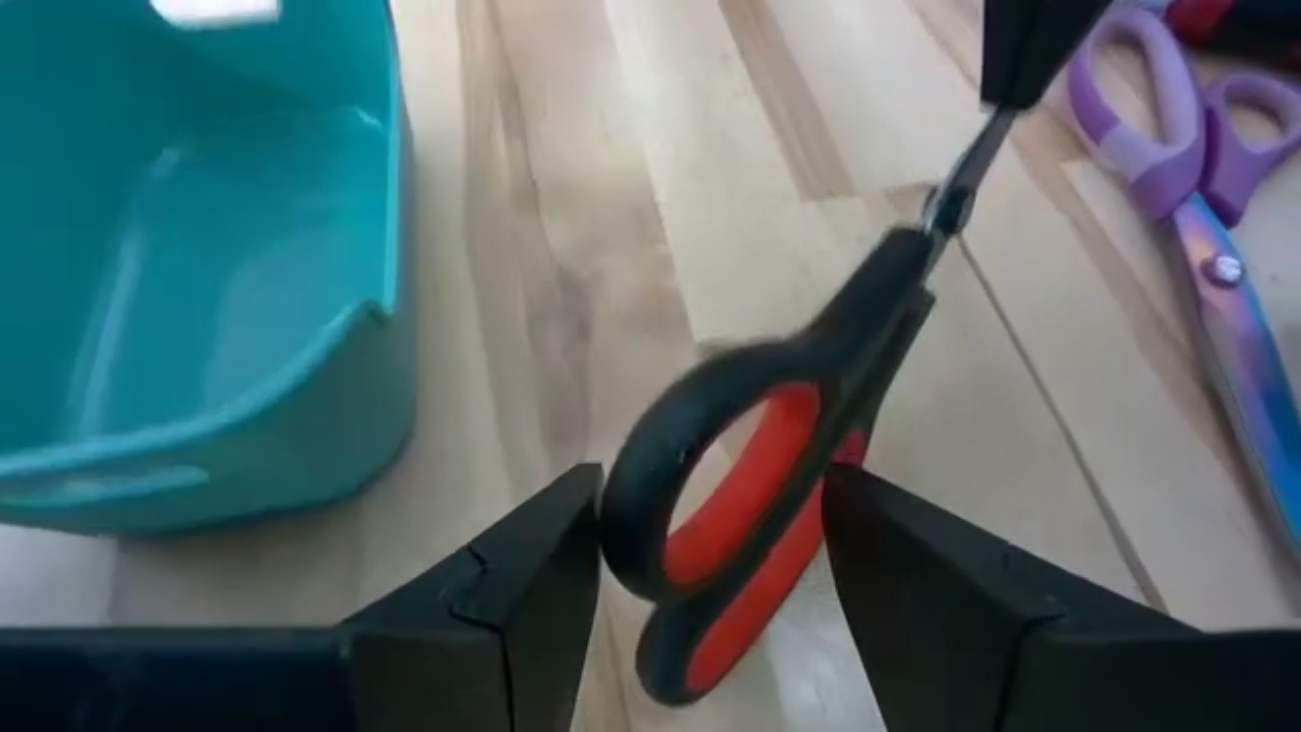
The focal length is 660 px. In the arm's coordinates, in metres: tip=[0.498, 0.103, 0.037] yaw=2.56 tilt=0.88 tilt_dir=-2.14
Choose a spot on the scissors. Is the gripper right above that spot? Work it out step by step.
Scissors: at (759, 480)
Where the gripper would land: (716, 487)
Error right in the image ≈ 0.007 m
Error up in the image ≈ 0.000 m
Image right, in the arm's axes = (cos(yaw), sin(yaw)) = (cos(2.56), sin(2.56)) = (-0.836, 0.549)
Image up, in the arm's axes = (-sin(yaw), cos(yaw)) = (-0.549, -0.836)
Move = error right × image right + error up × image up = 0.007 × (-0.836, 0.549) + 0.000 × (-0.549, -0.836) = (-0.006, 0.004) m
New position = tip + move = (0.498, 0.103) + (-0.006, 0.004) = (0.492, 0.107) m
Length of the move = √((-0.006)² + 0.004²) = 0.007 m
Lined up (within 0.02 m)? 0.007 < 0.02, so yes
